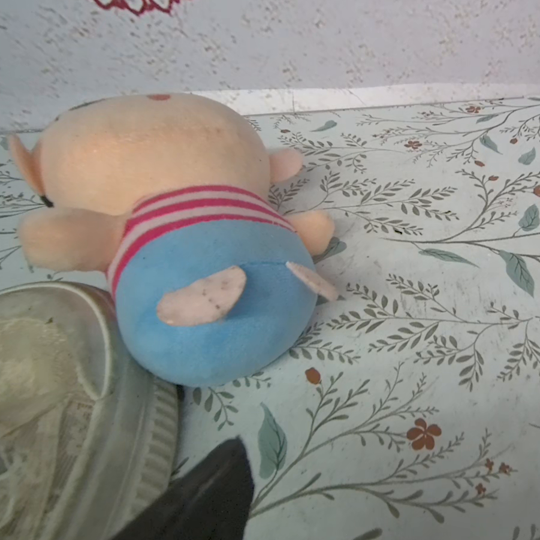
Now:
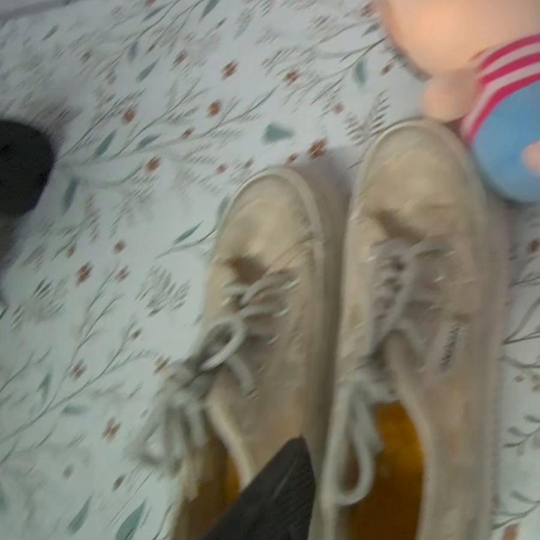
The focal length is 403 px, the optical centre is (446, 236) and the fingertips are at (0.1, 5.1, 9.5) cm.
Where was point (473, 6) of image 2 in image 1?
[137, 148]
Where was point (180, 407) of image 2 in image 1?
out of view
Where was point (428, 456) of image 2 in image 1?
out of view
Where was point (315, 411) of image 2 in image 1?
out of view
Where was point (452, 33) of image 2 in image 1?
[105, 173]
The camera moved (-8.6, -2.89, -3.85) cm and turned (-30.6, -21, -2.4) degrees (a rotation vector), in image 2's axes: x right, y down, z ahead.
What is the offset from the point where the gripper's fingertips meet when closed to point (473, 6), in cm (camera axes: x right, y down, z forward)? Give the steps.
Same point in image 1: (137, 148)
Lens distortion: small
With the camera's turn undone = (137, 148) rotated by (30.6, 21, 2.4) degrees = (285, -98)
Shift in x = 285 - 473 = -188 px
Pixels from centre = 285 - 446 = -161 px
Depth = (focal length * move right - pixels from centre * move ahead) / shift = (403 * (-8.6) - (-161) * (-3.85)) / (-188) = (-3465.8 - 619.85) / (-188) = -4085.65 / (-188) = 21.7 cm
Right of the camera ≈ 1.5 cm
Down from the camera ≈ -11.5 cm
Offset = (right, down, depth) - fingertips = (1.5, -11.5, 21.7) - (0.1, 5.1, 9.5) = (1.4, -16.6, 12.2) cm
Between the fingers? no
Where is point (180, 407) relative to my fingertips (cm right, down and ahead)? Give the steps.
Same point in image 1: out of view, so can't triangulate
Depth ≈ 19.2 cm
Right of the camera ≈ -12.7 cm
Down from the camera ≈ 7.6 cm
Offset = (right, down, depth) - fingertips = (-12.7, 7.6, 19.2) - (0.1, 5.1, 9.5) = (-12.8, 2.5, 9.7) cm
Between the fingers? no
